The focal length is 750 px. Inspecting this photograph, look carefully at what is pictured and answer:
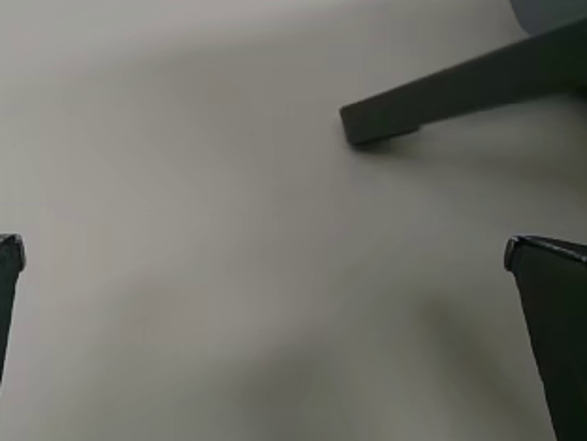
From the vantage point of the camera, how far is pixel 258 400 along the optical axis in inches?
5.37

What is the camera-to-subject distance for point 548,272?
0.327 feet

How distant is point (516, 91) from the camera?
139 millimetres

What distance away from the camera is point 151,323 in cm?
14.4

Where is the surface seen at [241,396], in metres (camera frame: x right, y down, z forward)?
(-0.010, 0.032, 0.136)

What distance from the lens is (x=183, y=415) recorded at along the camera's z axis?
13.1cm

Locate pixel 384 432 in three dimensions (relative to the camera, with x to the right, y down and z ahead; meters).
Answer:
(0.016, 0.038, 0.135)

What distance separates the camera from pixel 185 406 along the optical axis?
13.3 cm

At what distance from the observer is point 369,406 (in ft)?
0.454

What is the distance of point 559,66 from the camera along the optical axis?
125mm

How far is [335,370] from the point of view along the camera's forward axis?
0.143 m
